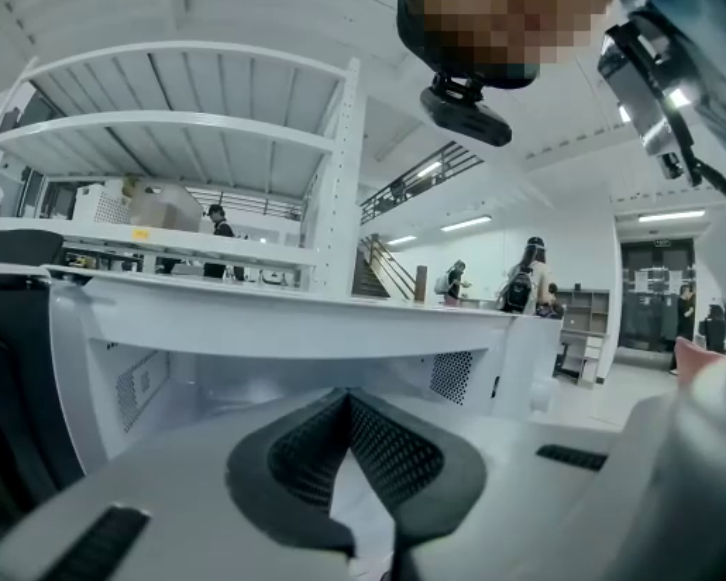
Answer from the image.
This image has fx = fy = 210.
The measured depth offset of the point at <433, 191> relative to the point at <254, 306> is 353 centimeters.
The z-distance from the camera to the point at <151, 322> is 7 centimeters.
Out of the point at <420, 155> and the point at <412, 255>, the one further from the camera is the point at <412, 255>.
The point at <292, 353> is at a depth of 10 centimeters.
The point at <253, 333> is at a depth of 9 centimeters.
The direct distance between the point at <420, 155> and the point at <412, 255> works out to 254 centimeters.
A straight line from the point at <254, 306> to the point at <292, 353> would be 3 centimeters long.
